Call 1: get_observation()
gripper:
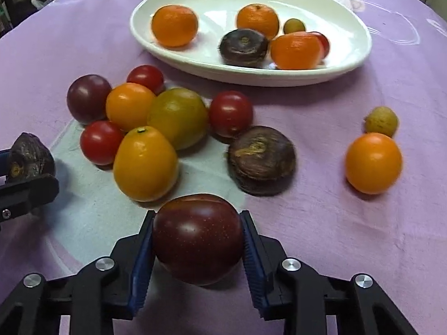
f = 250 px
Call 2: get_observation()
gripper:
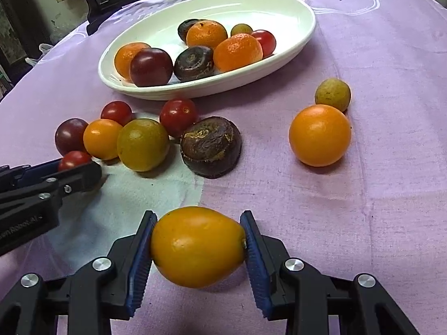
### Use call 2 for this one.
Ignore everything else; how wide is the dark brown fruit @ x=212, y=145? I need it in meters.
0.04 m

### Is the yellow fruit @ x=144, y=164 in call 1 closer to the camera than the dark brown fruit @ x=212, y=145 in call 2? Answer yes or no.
yes

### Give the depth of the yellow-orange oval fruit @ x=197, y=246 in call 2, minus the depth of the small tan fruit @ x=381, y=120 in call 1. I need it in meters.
-0.05 m

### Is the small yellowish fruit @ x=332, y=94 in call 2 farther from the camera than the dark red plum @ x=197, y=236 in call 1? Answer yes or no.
yes

